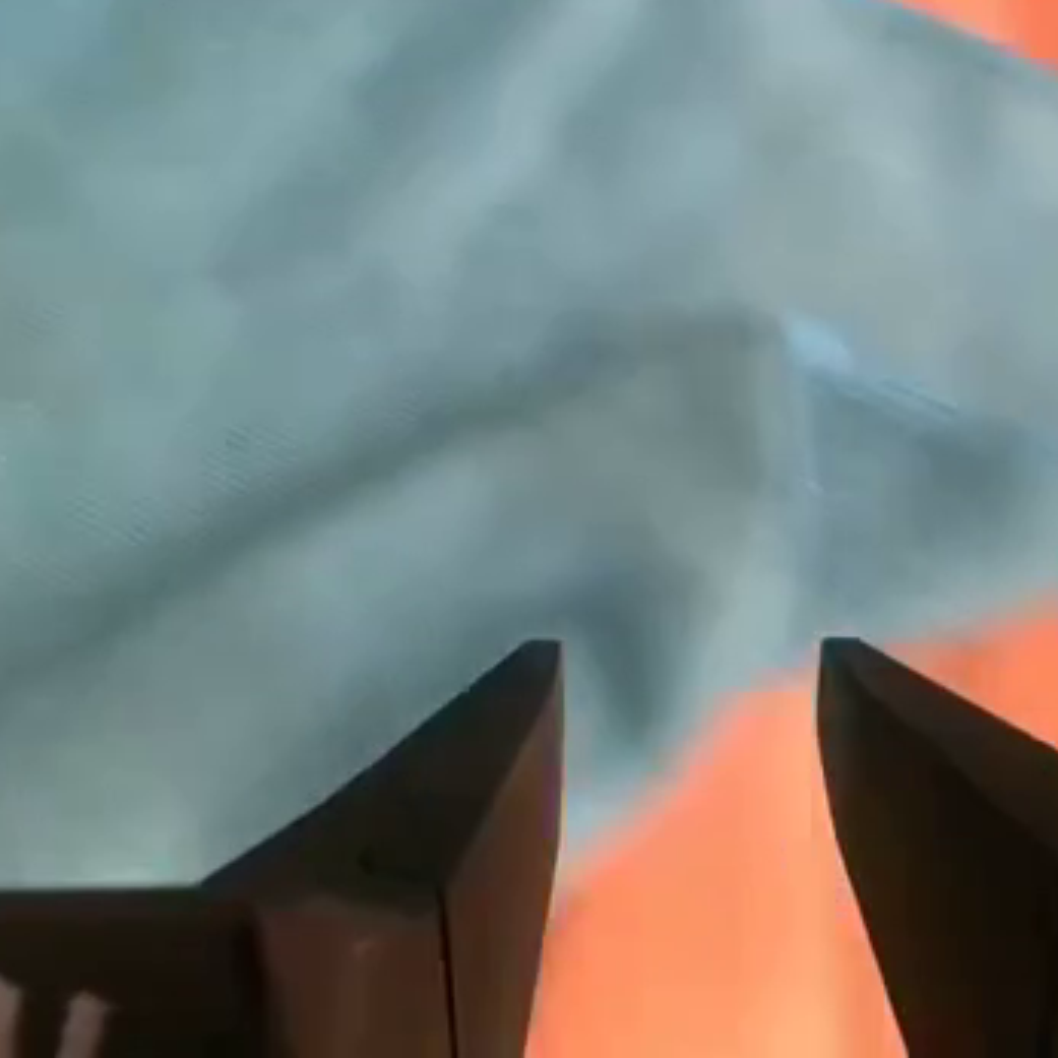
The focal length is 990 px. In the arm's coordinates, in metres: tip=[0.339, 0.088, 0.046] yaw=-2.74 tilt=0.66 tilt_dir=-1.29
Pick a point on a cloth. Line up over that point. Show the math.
Cloth: pixel (275, 327)
Where the gripper would land: (639, 725)
Offset right in the image ~ -0.065 m
Offset up in the image ~ 0.065 m
Image right, in the arm's axes = (cos(yaw), sin(yaw)) = (cos(-2.74), sin(-2.74)) = (-0.920, -0.391)
Image up, in the arm's axes = (-sin(yaw), cos(yaw)) = (0.391, -0.920)
Move = offset right * image right + offset up * image up = -0.065 * (-0.920, -0.391) + 0.065 * (0.391, -0.920) = (0.085, -0.034) m
New position = tip + move = (0.339, 0.088) + (0.085, -0.034) = (0.424, 0.054) m
Distance to move = sqrt(0.085**2 + (-0.034)**2) = 0.092 m
Lined up before moving (within 0.02 m)? 0.092 >= 0.02, so no
